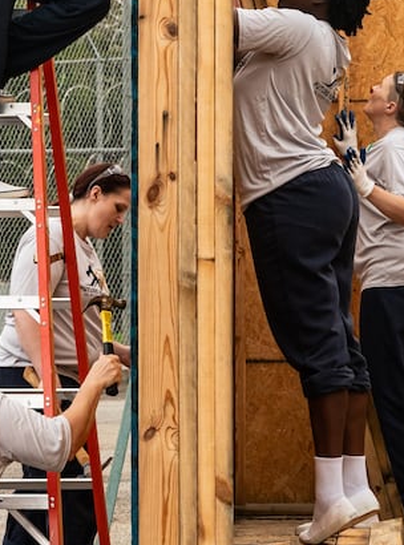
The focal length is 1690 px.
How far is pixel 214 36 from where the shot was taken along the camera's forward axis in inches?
171

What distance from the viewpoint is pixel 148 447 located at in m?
4.35

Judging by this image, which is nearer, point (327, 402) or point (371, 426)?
point (327, 402)

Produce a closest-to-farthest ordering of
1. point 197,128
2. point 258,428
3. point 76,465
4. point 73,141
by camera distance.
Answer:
1. point 197,128
2. point 76,465
3. point 258,428
4. point 73,141

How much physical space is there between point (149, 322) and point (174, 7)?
2.66ft

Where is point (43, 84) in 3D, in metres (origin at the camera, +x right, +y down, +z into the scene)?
(-0.57, -0.67, 5.97)

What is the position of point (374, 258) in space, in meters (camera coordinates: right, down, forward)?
(0.78, -0.06, 7.73)

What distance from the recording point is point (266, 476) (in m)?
8.47

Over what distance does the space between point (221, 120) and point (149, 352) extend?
0.63 m

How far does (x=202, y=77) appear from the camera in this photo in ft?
14.3

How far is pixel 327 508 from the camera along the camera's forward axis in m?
5.81

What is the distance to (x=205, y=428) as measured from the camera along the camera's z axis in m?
4.37

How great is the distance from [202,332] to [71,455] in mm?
1057

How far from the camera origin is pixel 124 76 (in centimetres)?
1469

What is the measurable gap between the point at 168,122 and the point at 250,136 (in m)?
1.29

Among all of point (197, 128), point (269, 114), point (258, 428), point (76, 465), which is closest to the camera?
point (197, 128)

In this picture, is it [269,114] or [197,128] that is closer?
[197,128]

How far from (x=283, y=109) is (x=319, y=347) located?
0.80m

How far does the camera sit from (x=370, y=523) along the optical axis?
6272 mm

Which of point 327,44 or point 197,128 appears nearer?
point 197,128

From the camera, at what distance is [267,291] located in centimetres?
568

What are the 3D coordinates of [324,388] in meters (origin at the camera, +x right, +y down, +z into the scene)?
(0.40, 0.38, 5.62)

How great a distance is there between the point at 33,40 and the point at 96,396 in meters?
1.22
